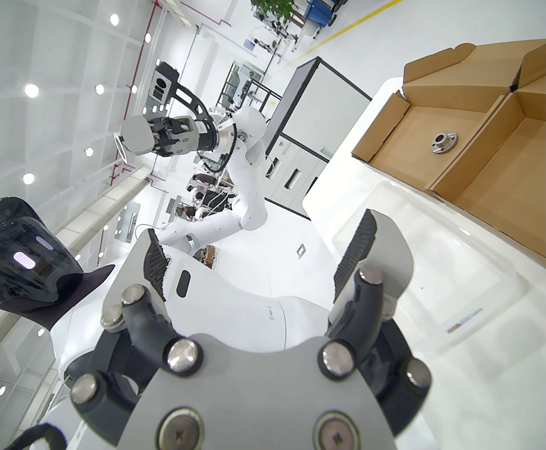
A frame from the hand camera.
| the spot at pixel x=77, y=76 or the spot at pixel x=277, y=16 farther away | spot at pixel x=277, y=16 |
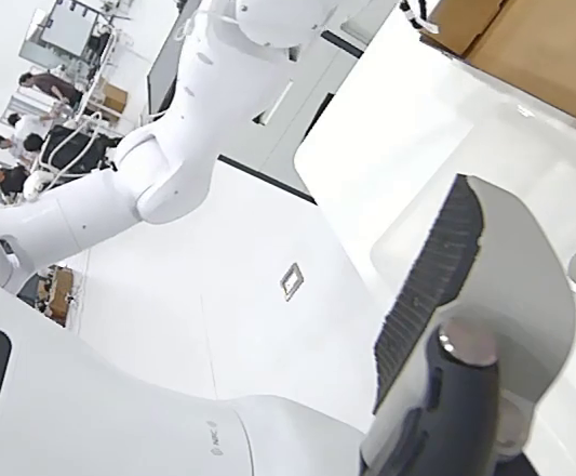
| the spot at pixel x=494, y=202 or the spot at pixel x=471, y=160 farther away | spot at pixel x=471, y=160 |
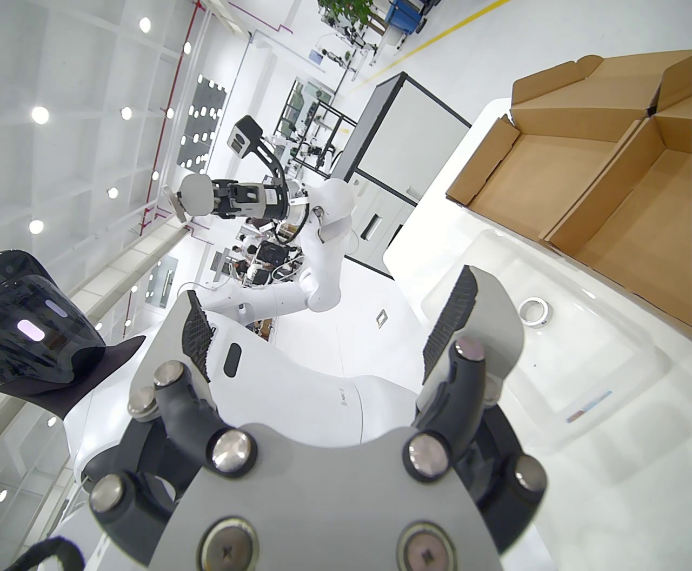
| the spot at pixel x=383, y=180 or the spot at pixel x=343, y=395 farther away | spot at pixel x=383, y=180 |
